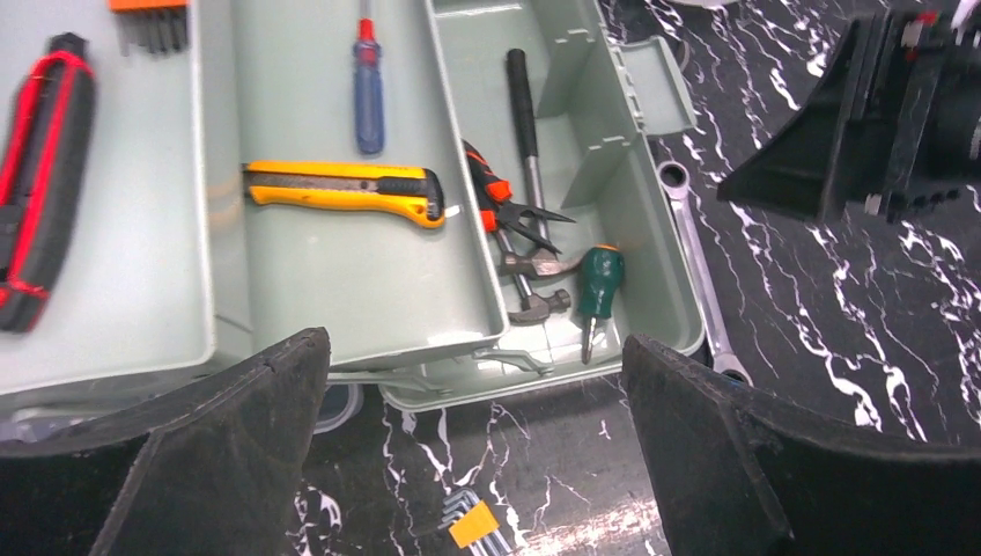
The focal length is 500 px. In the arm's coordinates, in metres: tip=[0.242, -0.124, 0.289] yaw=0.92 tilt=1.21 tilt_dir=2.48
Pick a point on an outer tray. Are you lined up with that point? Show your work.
Outer tray: at (127, 256)
Where the gripper would land if lowered straight down: (465, 400)
Offset right in the picture ≈ -0.168 m
Offset up in the picture ≈ 0.058 m
Picture right, in the arm's axes = (cos(yaw), sin(yaw)) = (cos(0.92), sin(0.92)) = (0.606, 0.796)
Picture up, in the arm's axes = (-sin(yaw), cos(yaw)) = (-0.796, 0.606)
Move = offset right · picture right + offset up · picture up = -0.168 · (0.606, 0.796) + 0.058 · (-0.796, 0.606) = (-0.148, -0.099) m
Goal = tip + move = (0.242, -0.124) + (-0.148, -0.099) = (0.094, -0.223) m
Length of the move = √((-0.148)² + (-0.099)²) = 0.178 m
Lined up (within 0.02 m)? 0.178 ≥ 0.02, so no
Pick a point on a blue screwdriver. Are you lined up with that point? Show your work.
Blue screwdriver: at (369, 81)
Where the gripper would land if lowered straight down: (465, 400)
Offset right in the picture ≈ -0.069 m
Offset up in the picture ≈ 0.206 m
Picture right, in the arm's axes = (cos(yaw), sin(yaw)) = (cos(0.92), sin(0.92)) = (0.606, 0.796)
Picture up, in the arm's axes = (-sin(yaw), cos(yaw)) = (-0.796, 0.606)
Move = offset right · picture right + offset up · picture up = -0.069 · (0.606, 0.796) + 0.206 · (-0.796, 0.606) = (-0.206, 0.070) m
Goal = tip + move = (0.242, -0.124) + (-0.206, 0.070) = (0.036, -0.054) m
Length of the move = √((-0.206)² + 0.070²) = 0.218 m
Lined up (within 0.02 m)? 0.218 ≥ 0.02, so no
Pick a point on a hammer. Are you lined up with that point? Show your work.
Hammer: at (525, 152)
Where the gripper would land if lowered straight down: (465, 400)
Offset right in the picture ≈ 0.054 m
Offset up in the picture ≈ 0.235 m
Picture right, in the arm's axes = (cos(yaw), sin(yaw)) = (cos(0.92), sin(0.92)) = (0.606, 0.796)
Picture up, in the arm's axes = (-sin(yaw), cos(yaw)) = (-0.796, 0.606)
Move = offset right · picture right + offset up · picture up = 0.054 · (0.606, 0.796) + 0.235 · (-0.796, 0.606) = (-0.154, 0.185) m
Goal = tip + move = (0.242, -0.124) + (-0.154, 0.185) = (0.088, 0.061) m
Length of the move = √((-0.154)² + 0.185²) = 0.241 m
Lined up (within 0.02 m)? 0.241 ≥ 0.02, so no
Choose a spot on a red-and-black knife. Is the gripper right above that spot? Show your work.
Red-and-black knife: at (41, 174)
Where the gripper would land if lowered straight down: (465, 400)
Offset right in the picture ≈ -0.206 m
Offset up in the picture ≈ 0.094 m
Picture right, in the arm's axes = (cos(yaw), sin(yaw)) = (cos(0.92), sin(0.92)) = (0.606, 0.796)
Picture up, in the arm's axes = (-sin(yaw), cos(yaw)) = (-0.796, 0.606)
Move = offset right · picture right + offset up · picture up = -0.206 · (0.606, 0.796) + 0.094 · (-0.796, 0.606) = (-0.200, -0.107) m
Goal = tip + move = (0.242, -0.124) + (-0.200, -0.107) = (0.042, -0.231) m
Length of the move = √((-0.200)² + (-0.107)²) = 0.227 m
Lined up (within 0.02 m)? 0.227 ≥ 0.02, so no
